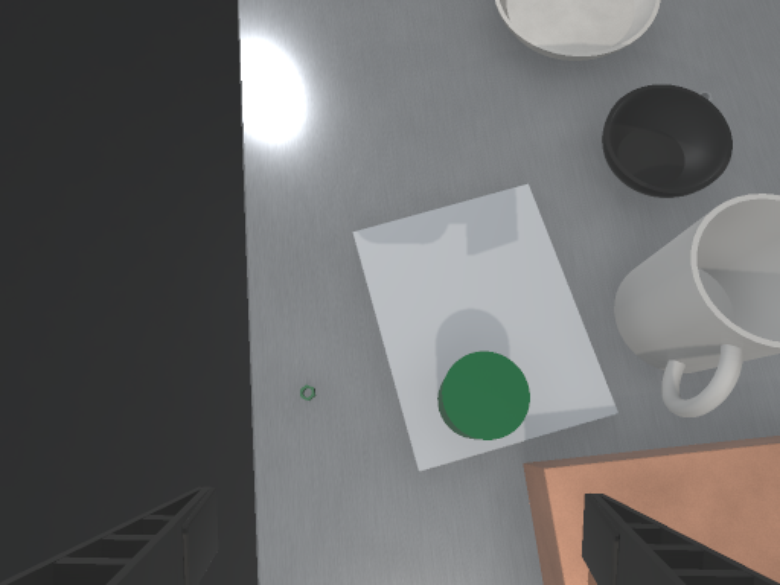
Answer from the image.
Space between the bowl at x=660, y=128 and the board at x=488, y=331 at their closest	56 millimeters
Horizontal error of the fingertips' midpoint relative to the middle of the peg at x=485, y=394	60 millimeters
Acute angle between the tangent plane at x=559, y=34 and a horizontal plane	0°
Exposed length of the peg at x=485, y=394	57 millimeters
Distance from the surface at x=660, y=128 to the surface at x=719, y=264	118 millimeters
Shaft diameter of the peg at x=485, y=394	49 millimeters
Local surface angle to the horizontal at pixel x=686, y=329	90°
